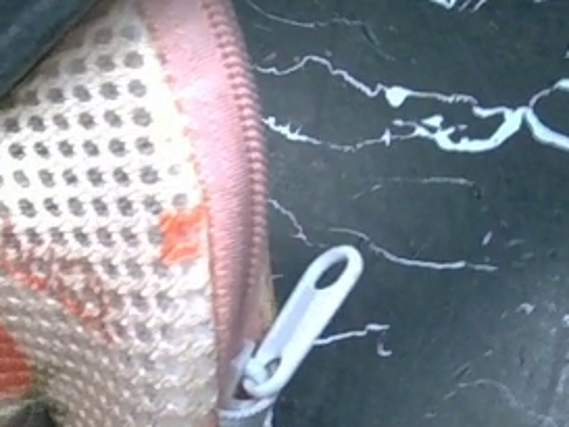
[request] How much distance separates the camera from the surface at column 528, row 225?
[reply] About 30 cm.
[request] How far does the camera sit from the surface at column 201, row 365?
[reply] Somewhere near 11 cm.
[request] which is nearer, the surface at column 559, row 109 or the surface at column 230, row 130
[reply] The surface at column 230, row 130 is nearer the lens.
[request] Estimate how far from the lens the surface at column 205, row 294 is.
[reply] Approximately 11 cm.
